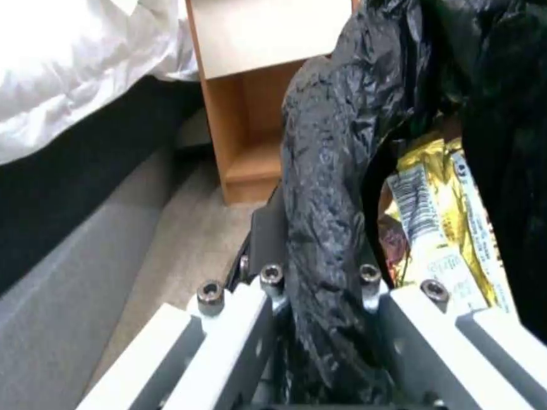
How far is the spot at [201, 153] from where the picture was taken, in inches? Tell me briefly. Estimated at 48.7 in.
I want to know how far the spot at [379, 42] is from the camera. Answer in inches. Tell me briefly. 4.9 in or so.
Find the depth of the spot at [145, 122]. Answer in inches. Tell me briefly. 27.4 in.
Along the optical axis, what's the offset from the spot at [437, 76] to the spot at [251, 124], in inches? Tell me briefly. It's 38.9 in deeper.
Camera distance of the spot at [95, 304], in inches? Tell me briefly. Depth: 21.3 in.
